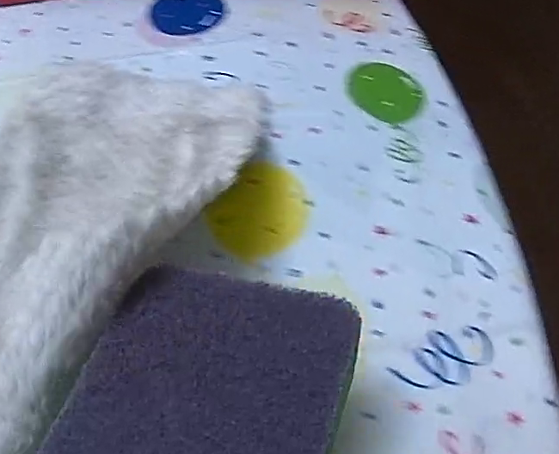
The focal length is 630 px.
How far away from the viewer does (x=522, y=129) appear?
1.446 m

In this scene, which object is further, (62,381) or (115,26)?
(115,26)

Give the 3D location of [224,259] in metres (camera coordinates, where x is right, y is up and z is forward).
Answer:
(-0.022, -0.013, 0.255)

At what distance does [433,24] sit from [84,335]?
171.7 centimetres

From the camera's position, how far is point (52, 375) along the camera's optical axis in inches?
6.14

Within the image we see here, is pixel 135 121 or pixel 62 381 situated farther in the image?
pixel 135 121

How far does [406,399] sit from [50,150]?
184mm

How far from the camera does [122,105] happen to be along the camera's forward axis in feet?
0.966

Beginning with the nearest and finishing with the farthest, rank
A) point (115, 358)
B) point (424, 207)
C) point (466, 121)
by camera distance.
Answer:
point (115, 358)
point (424, 207)
point (466, 121)

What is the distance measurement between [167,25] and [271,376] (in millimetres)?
265

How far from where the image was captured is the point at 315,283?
25.0 cm

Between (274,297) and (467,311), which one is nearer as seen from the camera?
(274,297)

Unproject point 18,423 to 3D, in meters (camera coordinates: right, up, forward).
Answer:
(-0.068, -0.051, 0.154)

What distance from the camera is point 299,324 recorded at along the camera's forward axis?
158mm

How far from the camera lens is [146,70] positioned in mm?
330

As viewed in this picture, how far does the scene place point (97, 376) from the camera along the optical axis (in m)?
0.145

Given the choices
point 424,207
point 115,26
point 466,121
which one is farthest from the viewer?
point 115,26

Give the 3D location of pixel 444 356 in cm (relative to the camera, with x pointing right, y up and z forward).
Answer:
(6.3, -4.6, 23.2)

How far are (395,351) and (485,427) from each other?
44 mm

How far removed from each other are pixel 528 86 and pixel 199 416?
1618 mm

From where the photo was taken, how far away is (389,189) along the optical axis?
0.283m

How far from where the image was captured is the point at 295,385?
14.6 centimetres

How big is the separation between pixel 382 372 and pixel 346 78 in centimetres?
16.6
